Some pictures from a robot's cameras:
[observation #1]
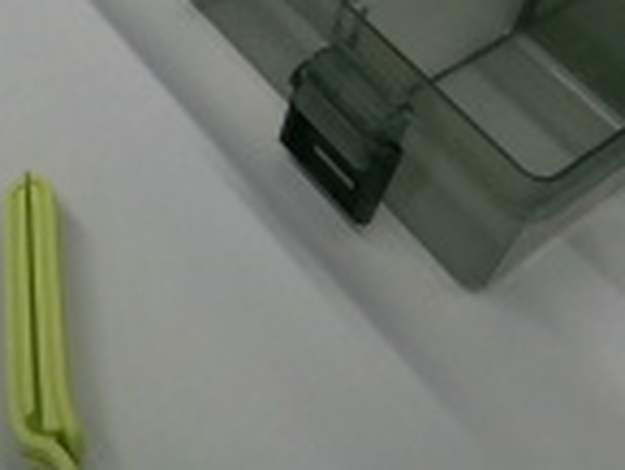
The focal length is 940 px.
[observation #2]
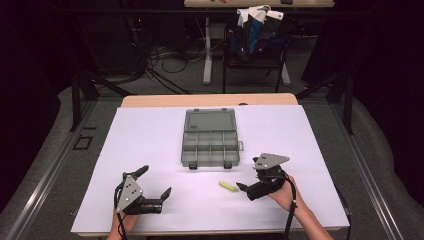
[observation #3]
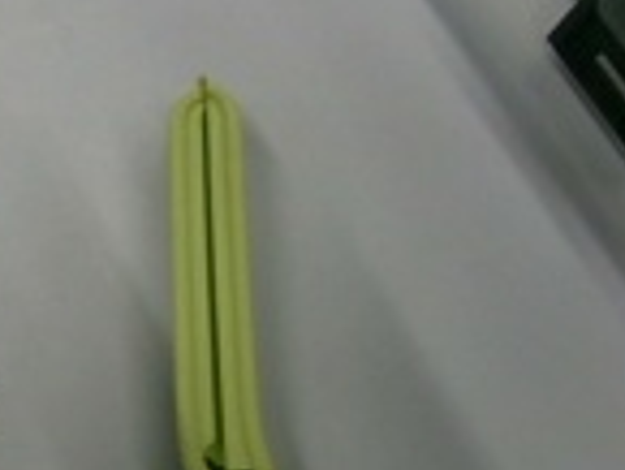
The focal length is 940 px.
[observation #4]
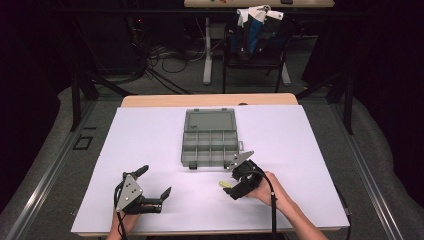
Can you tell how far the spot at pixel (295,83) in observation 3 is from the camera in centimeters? About 14.5 cm.
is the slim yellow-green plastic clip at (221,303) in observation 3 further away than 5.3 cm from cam yep
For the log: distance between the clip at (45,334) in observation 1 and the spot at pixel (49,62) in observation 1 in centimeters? approx 7.7 cm
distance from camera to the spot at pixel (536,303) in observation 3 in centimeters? 14.1 cm from the camera.
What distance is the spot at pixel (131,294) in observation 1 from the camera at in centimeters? Around 18.2 cm.
